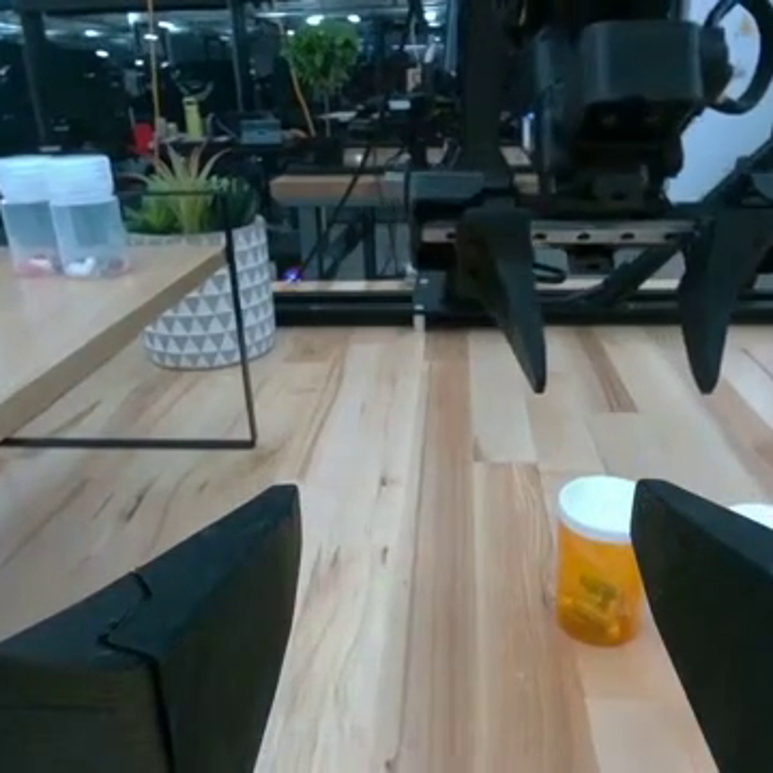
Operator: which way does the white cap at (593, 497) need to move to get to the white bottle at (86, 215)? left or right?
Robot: left
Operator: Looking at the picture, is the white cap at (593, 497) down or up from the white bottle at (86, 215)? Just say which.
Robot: down
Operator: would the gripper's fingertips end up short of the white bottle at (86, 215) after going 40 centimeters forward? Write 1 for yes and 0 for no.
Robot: 0
